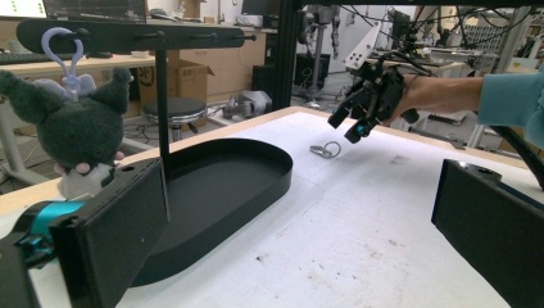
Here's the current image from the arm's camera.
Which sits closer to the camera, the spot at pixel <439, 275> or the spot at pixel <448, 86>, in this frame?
the spot at pixel <439, 275>
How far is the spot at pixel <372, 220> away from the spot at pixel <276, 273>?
146 mm
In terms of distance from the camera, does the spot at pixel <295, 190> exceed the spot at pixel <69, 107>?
yep
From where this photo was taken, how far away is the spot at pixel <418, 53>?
2056 mm
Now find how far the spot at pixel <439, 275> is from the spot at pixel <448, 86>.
284 mm
